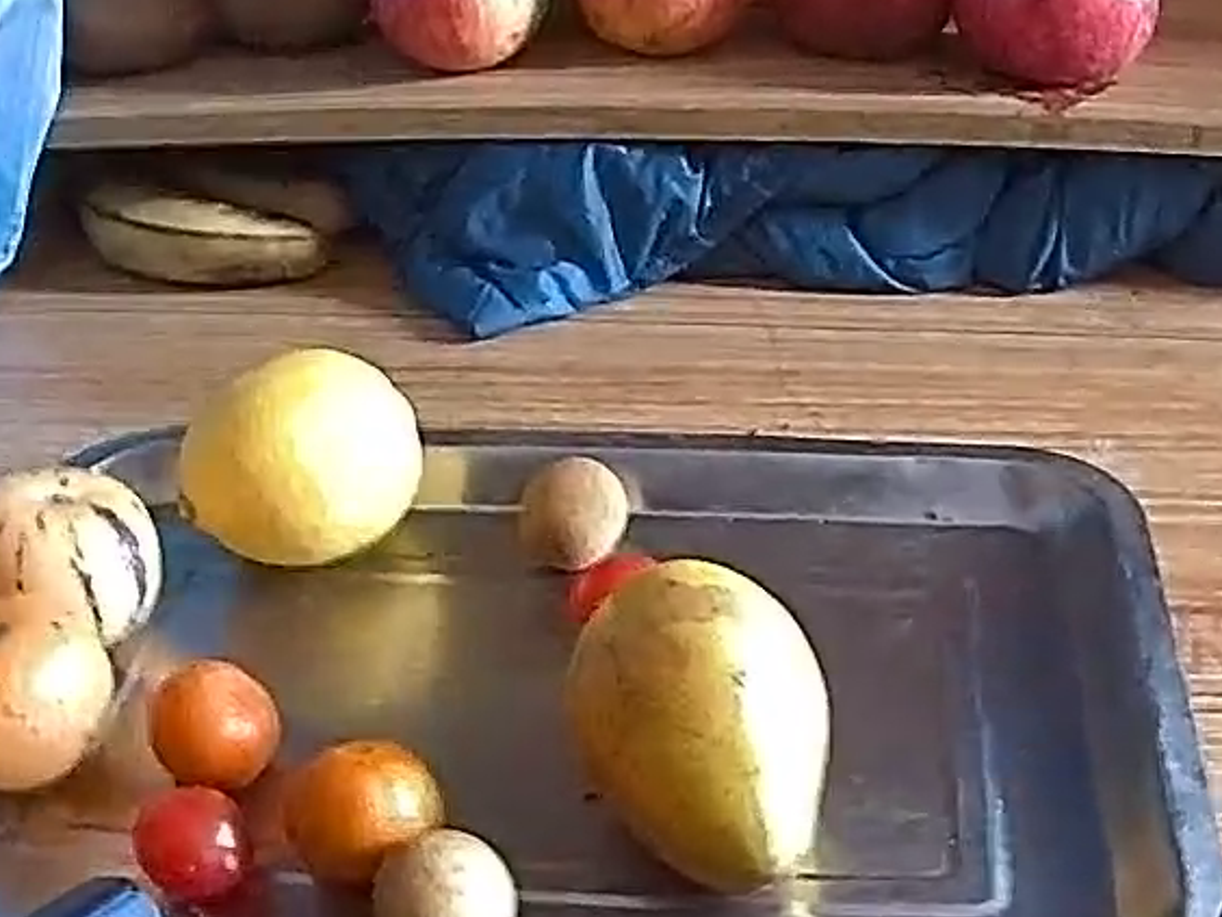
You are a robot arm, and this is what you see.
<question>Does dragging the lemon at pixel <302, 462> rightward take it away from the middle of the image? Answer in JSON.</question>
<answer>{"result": "no"}</answer>
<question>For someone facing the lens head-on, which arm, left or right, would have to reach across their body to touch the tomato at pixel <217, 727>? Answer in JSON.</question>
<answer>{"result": "left"}</answer>
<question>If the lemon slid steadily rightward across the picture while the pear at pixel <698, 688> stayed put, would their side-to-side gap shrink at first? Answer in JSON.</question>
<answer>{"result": "yes"}</answer>
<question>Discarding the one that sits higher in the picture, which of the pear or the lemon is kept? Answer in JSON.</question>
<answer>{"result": "the pear"}</answer>
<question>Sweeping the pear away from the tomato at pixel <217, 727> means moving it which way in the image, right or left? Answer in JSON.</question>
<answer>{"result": "right"}</answer>
